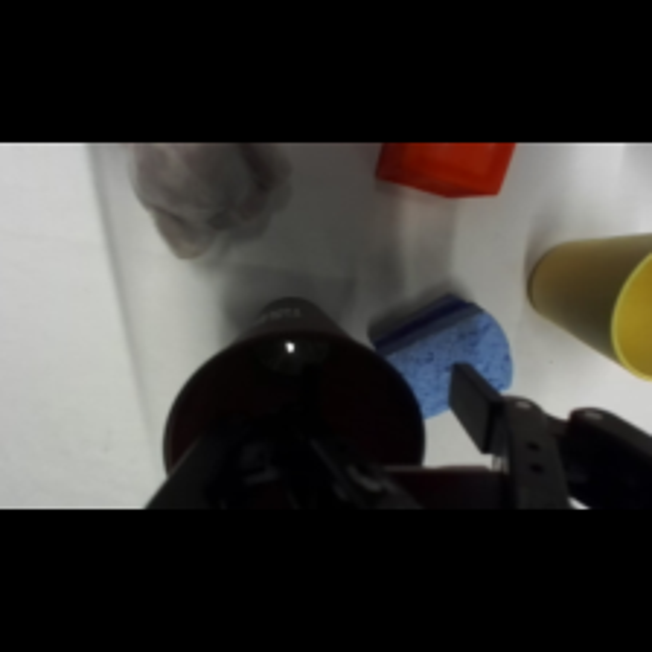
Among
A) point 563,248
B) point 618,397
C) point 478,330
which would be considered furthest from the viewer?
point 618,397

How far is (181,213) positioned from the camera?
17.1 centimetres

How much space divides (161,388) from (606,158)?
0.337 metres

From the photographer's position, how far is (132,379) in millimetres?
244

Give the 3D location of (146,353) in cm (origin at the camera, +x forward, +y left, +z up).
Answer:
(24.0, 12.3, -1.6)

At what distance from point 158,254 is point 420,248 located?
0.170 metres

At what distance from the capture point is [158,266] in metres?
0.224

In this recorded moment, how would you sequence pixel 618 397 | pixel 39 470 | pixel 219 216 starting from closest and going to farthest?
pixel 219 216 → pixel 39 470 → pixel 618 397

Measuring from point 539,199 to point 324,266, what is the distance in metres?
0.150

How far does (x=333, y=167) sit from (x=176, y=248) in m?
0.107

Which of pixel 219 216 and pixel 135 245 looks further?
pixel 135 245

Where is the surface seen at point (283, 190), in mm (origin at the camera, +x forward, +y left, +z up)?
(218, 27, 87)

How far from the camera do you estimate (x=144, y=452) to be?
0.260 m

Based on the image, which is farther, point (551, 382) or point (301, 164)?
point (551, 382)

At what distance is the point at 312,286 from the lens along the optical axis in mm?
237

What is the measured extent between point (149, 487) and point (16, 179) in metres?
0.223

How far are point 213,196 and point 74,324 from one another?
14.1 cm

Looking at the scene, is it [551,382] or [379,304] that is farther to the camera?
[551,382]

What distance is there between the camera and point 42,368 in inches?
9.29

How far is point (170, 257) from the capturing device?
0.733ft

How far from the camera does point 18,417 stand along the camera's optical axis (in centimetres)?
24.4

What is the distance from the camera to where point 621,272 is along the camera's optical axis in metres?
0.176

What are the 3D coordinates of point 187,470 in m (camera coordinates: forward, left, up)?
(0.086, 0.034, -0.034)
